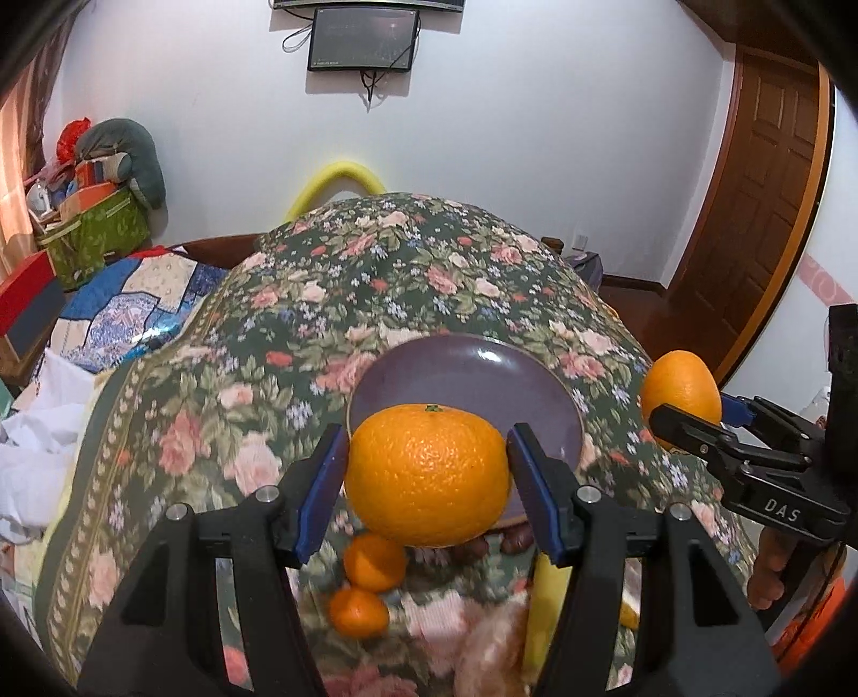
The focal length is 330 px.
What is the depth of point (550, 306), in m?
0.453
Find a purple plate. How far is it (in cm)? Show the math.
Location: (472, 375)
Edges: (362, 376), (577, 410)
Apparent span = √((577 − 362)² + (410 − 376)²) = 218 px
True span ≈ 19.2 cm
Depth = focal length × true span / apparent span = 330 × 19.2 / 218 = 29.1 cm
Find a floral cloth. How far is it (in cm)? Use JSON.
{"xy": [267, 375], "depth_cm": 27.2}
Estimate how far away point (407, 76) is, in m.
0.984
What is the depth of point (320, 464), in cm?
8.5
